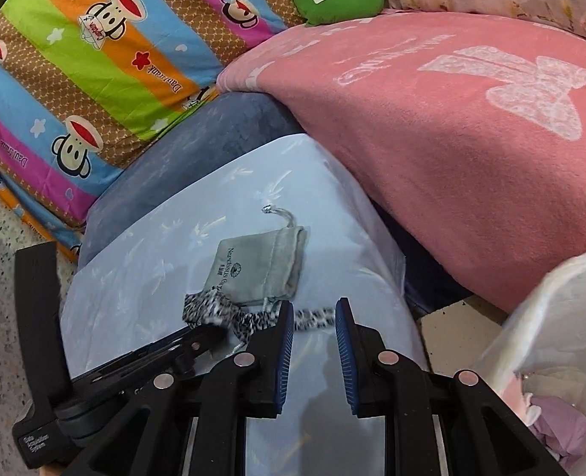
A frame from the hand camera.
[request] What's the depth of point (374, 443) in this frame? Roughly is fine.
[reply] Around 11 cm.
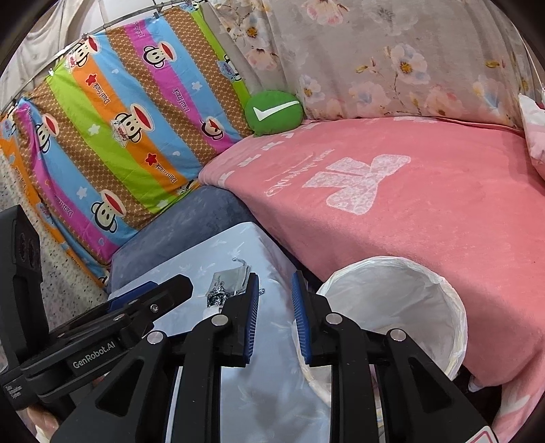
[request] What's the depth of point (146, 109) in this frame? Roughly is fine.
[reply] Around 79 cm.
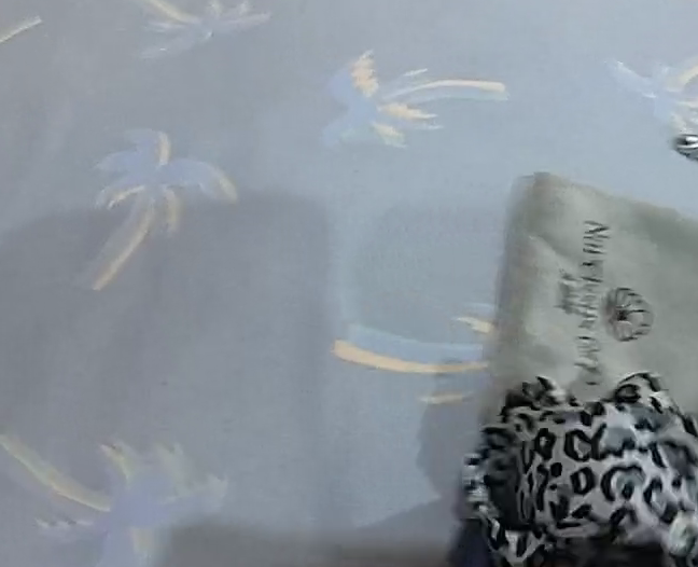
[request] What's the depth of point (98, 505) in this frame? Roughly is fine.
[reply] Around 13 cm.
